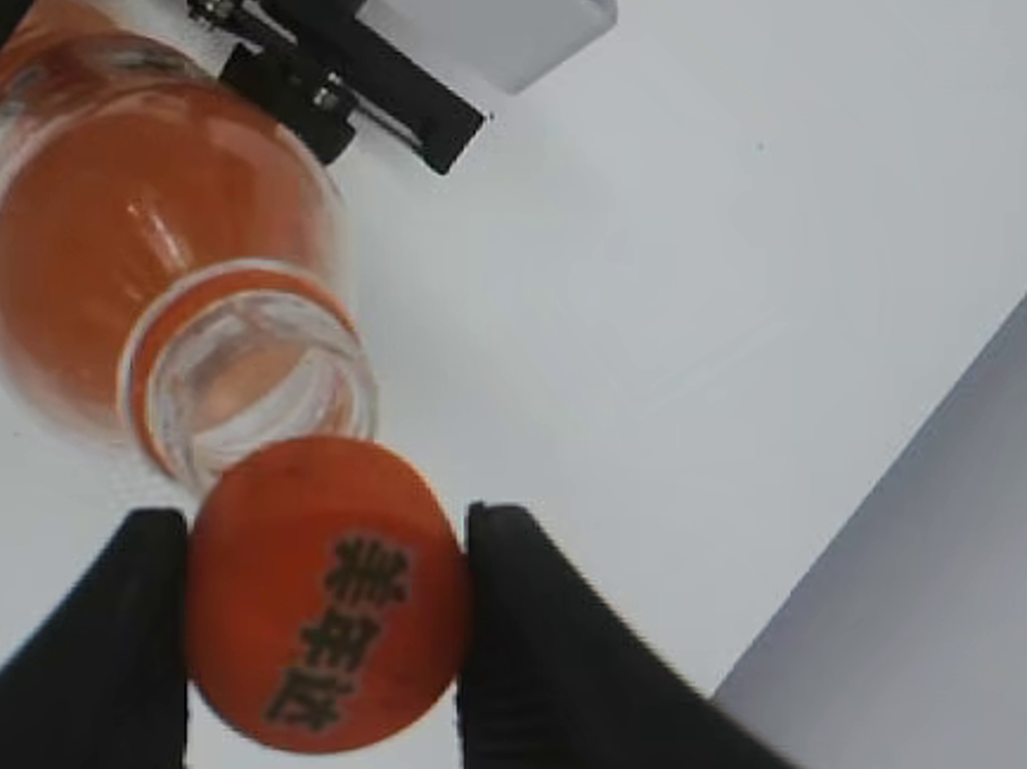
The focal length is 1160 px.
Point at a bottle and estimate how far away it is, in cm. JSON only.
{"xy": [143, 225], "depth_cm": 15.6}
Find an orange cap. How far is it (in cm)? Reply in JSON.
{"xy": [327, 569], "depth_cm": 10.6}
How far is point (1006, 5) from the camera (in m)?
0.44
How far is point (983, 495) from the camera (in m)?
0.56
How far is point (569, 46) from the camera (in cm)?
20.6
